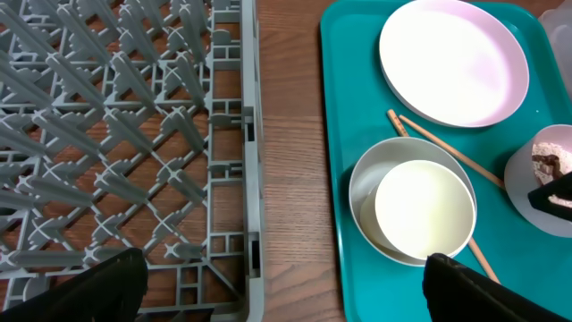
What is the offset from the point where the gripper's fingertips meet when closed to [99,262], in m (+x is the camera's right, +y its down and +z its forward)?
(-0.127, 0.035, 0.101)

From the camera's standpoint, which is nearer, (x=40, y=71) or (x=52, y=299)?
(x=52, y=299)

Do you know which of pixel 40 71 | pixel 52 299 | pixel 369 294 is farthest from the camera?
pixel 40 71

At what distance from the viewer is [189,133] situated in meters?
0.26

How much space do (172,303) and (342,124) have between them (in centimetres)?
25.2

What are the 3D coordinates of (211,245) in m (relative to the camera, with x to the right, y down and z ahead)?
(-0.072, 0.080, 0.278)

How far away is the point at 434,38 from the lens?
14.96 inches

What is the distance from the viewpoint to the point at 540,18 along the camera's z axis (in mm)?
408

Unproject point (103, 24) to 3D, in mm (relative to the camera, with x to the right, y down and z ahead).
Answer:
(-224, -167, 350)

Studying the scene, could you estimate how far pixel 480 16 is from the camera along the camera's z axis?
0.38 metres

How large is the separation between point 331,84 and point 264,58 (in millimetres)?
88

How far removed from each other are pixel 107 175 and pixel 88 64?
0.18m

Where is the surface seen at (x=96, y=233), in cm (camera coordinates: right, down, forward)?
(-17.1, 6.4, 26.0)

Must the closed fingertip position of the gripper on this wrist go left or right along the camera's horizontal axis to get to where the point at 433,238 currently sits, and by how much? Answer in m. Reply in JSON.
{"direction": "right", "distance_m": 0.110}

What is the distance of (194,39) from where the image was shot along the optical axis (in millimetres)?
292

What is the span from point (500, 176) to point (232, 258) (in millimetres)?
308

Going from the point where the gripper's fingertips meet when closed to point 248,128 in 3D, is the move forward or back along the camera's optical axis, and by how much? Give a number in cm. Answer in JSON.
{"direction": "forward", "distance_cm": 12.6}

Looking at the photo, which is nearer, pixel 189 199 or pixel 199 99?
pixel 189 199

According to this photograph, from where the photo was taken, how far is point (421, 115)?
1.100ft

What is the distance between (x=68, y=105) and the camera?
29.7 cm

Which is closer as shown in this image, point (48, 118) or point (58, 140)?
point (48, 118)

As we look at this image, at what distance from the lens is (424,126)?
34.1cm

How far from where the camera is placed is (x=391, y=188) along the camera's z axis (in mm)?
225

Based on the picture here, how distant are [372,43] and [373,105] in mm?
90

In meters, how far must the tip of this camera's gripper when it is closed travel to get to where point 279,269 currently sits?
0.20

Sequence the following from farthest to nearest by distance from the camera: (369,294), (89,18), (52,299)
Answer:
(89,18), (369,294), (52,299)

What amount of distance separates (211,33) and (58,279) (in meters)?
0.30
